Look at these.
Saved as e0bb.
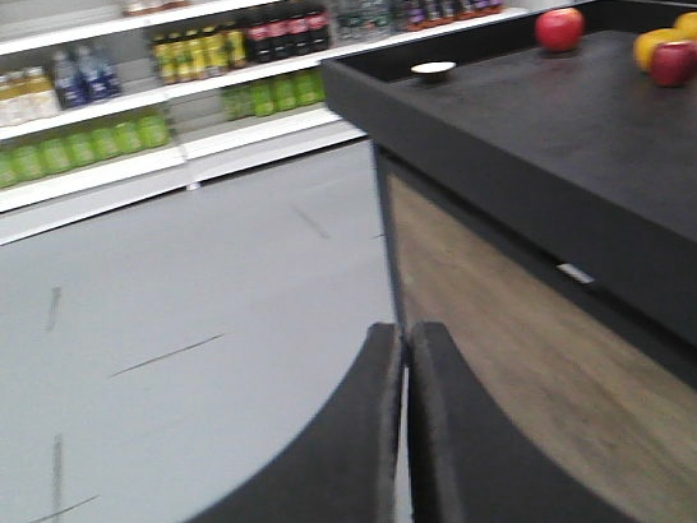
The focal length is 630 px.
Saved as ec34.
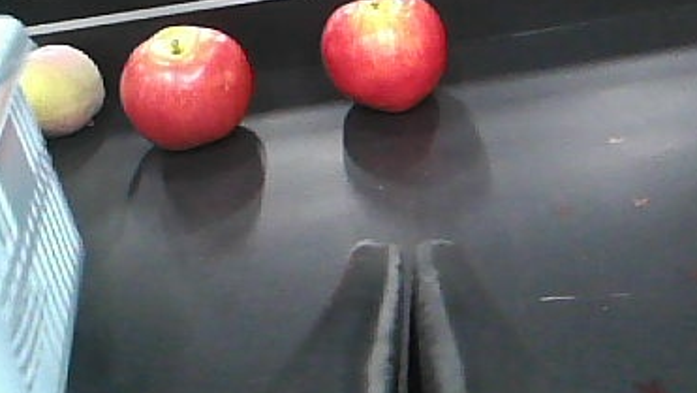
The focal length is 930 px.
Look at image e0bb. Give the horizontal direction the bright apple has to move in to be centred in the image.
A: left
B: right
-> A
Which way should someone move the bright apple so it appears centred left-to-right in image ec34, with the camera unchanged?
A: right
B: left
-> A
